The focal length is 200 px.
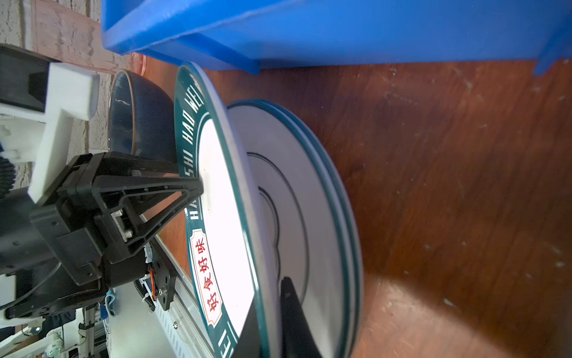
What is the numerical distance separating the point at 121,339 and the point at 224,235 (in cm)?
64.7

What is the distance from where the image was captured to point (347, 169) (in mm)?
131

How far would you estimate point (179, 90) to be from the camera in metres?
0.155

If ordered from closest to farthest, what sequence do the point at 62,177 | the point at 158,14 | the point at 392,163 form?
the point at 158,14
the point at 392,163
the point at 62,177

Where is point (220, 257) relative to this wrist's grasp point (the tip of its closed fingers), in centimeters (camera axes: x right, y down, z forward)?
(-4.5, 1.6, 7.7)

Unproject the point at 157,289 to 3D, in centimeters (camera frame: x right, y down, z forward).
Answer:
(-19.7, 18.2, 33.8)

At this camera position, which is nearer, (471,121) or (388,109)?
(471,121)

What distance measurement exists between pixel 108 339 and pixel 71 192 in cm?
81.8

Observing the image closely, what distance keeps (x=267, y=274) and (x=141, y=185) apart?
14.9 centimetres

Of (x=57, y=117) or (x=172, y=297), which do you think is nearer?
(x=57, y=117)

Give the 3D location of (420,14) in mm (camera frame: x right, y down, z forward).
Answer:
(47, -47, 63)

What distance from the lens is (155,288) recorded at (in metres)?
0.343

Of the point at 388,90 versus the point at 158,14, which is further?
the point at 388,90

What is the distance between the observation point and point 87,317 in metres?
0.929

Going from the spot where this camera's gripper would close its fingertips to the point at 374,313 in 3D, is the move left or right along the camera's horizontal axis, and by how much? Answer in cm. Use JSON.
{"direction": "right", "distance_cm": 6.2}

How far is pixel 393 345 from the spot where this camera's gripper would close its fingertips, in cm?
8.5

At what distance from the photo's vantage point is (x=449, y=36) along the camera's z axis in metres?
0.074

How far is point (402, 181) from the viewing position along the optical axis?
111 mm

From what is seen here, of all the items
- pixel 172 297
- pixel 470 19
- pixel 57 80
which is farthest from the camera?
pixel 172 297

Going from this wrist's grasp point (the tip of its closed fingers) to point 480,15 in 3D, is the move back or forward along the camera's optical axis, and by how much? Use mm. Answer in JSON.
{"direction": "back", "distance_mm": 35}

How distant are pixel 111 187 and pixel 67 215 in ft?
0.115

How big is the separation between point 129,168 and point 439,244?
0.245 meters

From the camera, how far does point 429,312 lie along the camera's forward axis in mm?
105

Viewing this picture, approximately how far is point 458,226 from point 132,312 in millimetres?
628

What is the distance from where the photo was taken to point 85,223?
0.154m

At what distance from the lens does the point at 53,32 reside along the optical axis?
0.295 metres

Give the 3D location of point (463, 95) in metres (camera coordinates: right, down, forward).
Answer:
(0.089, -0.035, 0.094)
